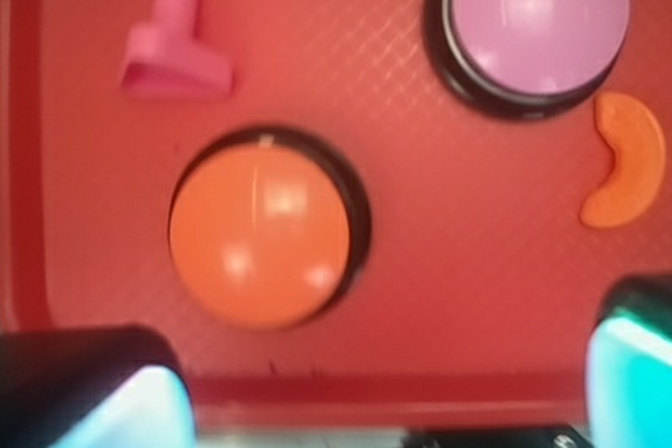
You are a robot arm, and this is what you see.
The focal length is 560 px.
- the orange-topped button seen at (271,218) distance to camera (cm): 21.2
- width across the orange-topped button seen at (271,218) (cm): 7.8
